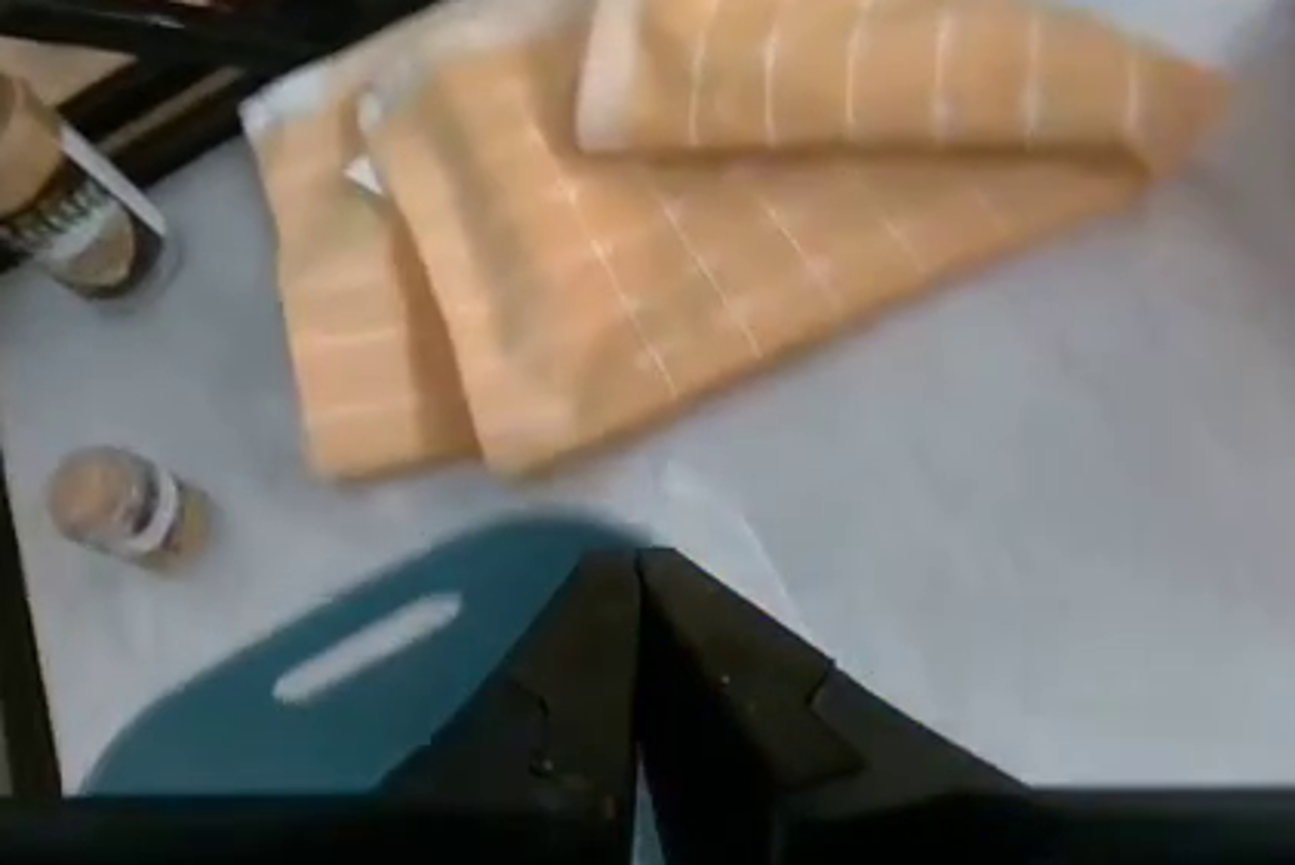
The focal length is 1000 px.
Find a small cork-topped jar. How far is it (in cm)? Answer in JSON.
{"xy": [130, 509], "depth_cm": 38.2}
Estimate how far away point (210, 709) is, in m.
0.28
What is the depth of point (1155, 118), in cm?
33.4
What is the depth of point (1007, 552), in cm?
33.6
